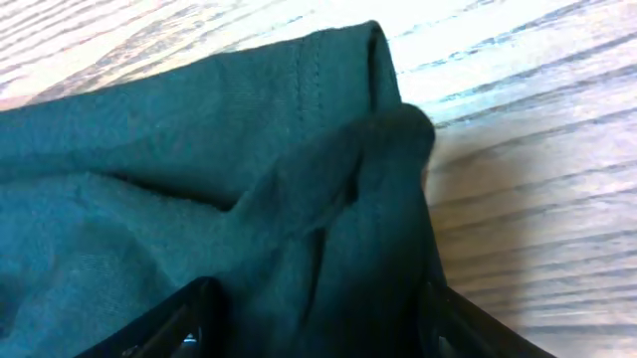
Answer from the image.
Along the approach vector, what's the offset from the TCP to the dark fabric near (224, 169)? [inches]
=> 1.2 inches from the fingertips.
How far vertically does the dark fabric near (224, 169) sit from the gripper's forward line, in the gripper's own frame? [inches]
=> Jog 1.1 inches up.
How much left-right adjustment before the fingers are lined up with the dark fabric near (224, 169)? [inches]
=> 1.2 inches to the left or so.
